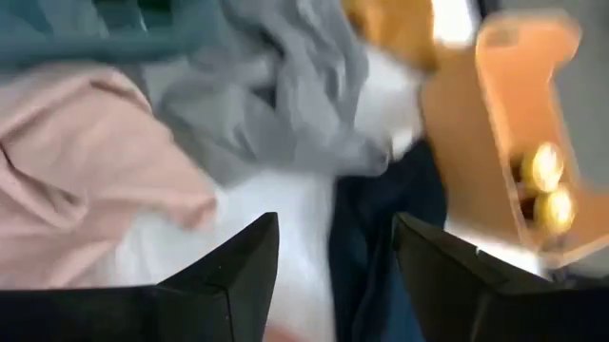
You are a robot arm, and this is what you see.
<question>Determine if the end effector, advanced 80 mm along its pointing direction, would still be short of the navy cloth located at (375, 317). (Y/N)</question>
<answer>Y.</answer>
<question>At what distance from the camera does the pink cloth located at (96, 166) appear? In millimeters, please.</question>
<answer>257</answer>
<question>Should the TCP slide left or right to align with the pink cloth located at (96, 166)?</question>
<answer>left</answer>
<question>How far left or right should I steer the arm to line up with the navy cloth located at (375, 317)? In millimeters, please. Count right as positive.</question>
<answer>63</answer>
